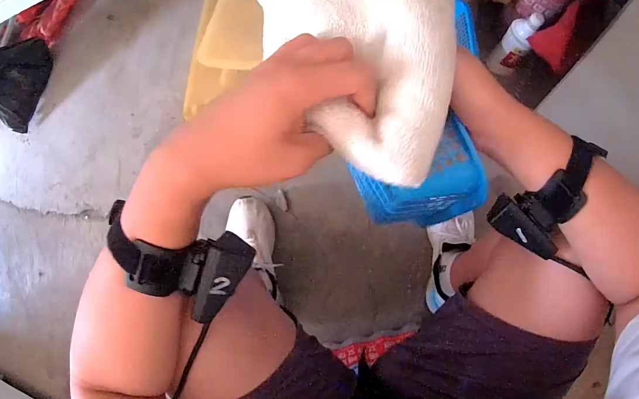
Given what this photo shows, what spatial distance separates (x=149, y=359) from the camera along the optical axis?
0.232 meters

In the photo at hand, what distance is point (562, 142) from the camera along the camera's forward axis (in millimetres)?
230

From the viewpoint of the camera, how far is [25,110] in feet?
2.810

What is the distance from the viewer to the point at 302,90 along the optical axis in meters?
0.204

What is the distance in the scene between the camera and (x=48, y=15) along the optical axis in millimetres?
849

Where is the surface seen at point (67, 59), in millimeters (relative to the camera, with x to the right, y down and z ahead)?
(-814, -479, 893)

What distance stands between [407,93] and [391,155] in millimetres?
42

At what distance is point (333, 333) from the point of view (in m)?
0.793

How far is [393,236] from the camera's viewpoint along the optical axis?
2.620ft

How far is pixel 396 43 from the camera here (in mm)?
218

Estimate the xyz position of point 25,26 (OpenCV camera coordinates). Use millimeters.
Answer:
(-1003, -635, 816)

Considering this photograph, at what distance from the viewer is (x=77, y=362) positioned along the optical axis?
8.94 inches

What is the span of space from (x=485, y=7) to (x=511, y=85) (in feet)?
0.818

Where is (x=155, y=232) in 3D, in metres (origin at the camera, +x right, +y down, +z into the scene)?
(-0.103, 0.020, 0.209)
